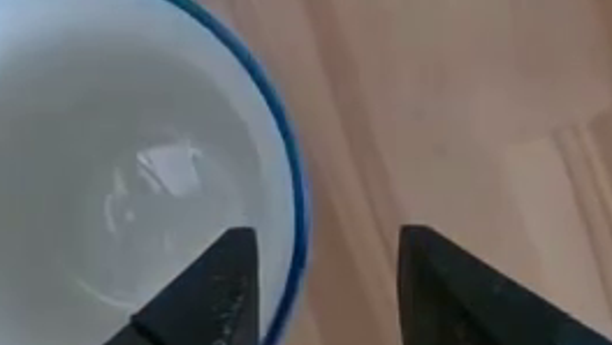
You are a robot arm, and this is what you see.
Operator: Can you measure the surface at (x=385, y=135) to the surface at (x=369, y=5)? I need it in centimeters. No need to be exact.
Robot: 4 centimetres.
Operator: What depth does the camera see the surface at (x=379, y=276) at? I need it in centimeters. No need to be exact.
Robot: 23 centimetres.
Operator: What's the z-distance of the surface at (x=430, y=86) from the camera? I need it in centimeters. No need to be exact.
Robot: 23 centimetres.
Operator: If I'm looking through this camera, how far away is the surface at (x=369, y=5)? I need it in centimeters. No need to be exact.
Robot: 24 centimetres.
Operator: Find which of the surface at (x=179, y=292) and the surface at (x=385, y=135) lies farther from the camera.
Robot: The surface at (x=385, y=135).
Operator: Looking at this photo, what's the depth of the surface at (x=360, y=86)? I need it in centimeters. No need to be exact.
Robot: 23 centimetres.
